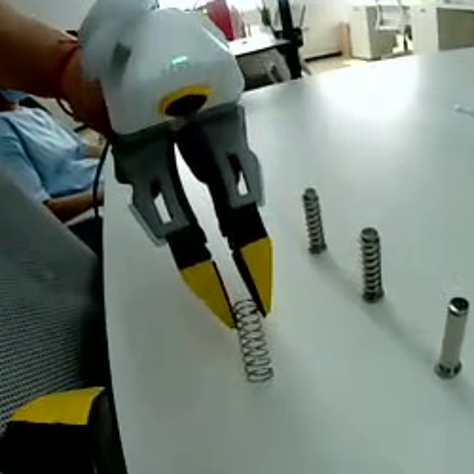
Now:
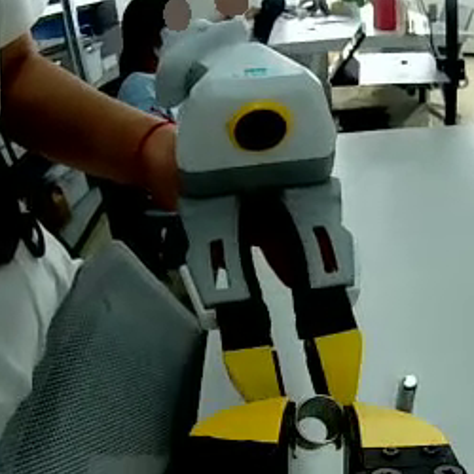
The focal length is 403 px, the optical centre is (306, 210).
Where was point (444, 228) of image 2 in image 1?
[311, 132]
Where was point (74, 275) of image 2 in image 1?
out of view
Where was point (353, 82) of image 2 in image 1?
hidden
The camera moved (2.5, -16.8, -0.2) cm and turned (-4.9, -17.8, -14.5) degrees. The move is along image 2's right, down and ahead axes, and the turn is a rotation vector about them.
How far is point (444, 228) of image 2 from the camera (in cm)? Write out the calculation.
Match in image 1: (311, 132)
Lens distortion: too large to triangulate
Depth by eye ≈ 56.6 cm
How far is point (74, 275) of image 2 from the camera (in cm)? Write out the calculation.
Match in image 1: out of view, so can't triangulate
Depth by eye ≈ 33.3 cm
